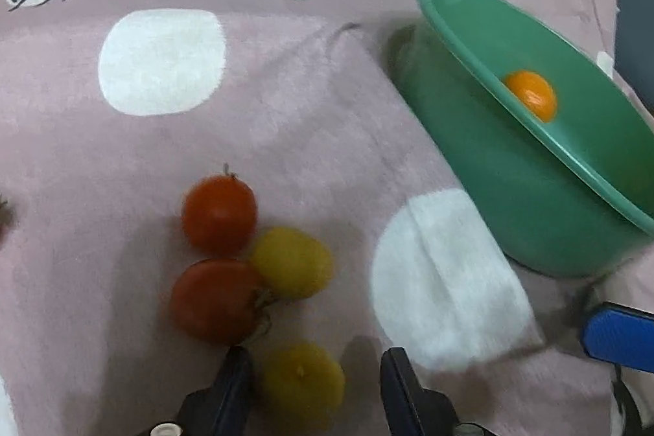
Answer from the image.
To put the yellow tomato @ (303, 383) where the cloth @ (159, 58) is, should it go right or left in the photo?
Left.
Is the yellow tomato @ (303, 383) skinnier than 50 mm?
Yes.
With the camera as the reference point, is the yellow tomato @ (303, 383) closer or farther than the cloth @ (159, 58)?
Closer.
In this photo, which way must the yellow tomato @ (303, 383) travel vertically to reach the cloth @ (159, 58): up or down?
Up.
